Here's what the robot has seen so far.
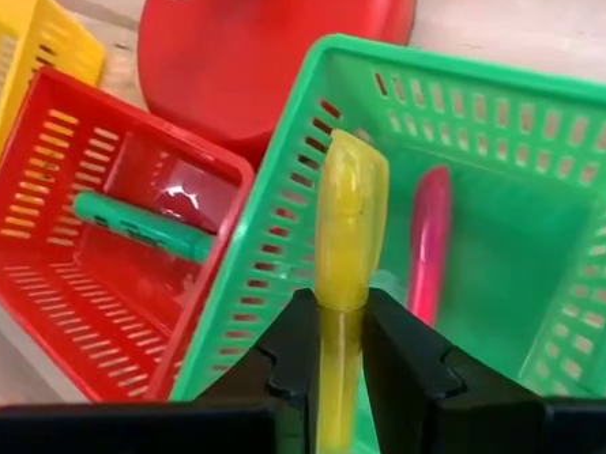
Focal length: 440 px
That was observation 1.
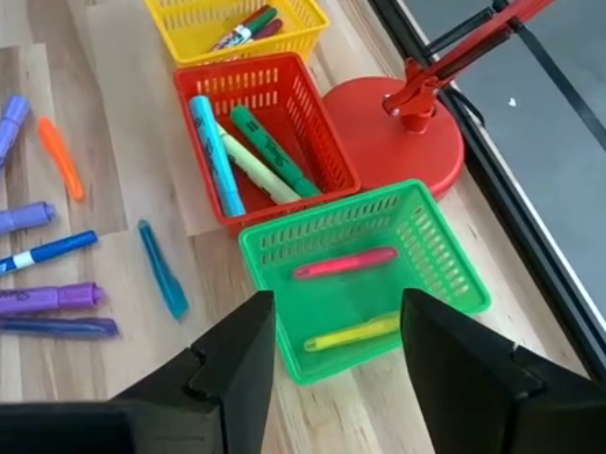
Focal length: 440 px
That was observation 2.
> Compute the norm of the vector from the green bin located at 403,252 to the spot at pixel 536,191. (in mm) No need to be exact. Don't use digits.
One thousand three hundred eighty-five millimetres
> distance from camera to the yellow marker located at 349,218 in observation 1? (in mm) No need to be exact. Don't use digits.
Ninety-three millimetres
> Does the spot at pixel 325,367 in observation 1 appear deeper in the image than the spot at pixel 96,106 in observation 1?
No
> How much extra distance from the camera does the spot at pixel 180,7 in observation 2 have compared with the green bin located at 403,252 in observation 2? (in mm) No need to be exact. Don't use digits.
Sixty-eight millimetres
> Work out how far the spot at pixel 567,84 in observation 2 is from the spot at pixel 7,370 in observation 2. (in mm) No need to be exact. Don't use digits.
Two thousand one hundred twenty-six millimetres
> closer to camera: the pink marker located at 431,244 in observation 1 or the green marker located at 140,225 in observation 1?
The pink marker
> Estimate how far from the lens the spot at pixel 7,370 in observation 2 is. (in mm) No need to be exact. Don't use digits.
Two hundred ninety-eight millimetres
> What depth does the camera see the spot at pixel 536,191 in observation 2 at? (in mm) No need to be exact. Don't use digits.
One thousand five hundred forty-one millimetres
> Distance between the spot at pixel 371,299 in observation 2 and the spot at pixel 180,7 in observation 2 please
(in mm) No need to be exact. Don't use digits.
Three hundred forty-six millimetres
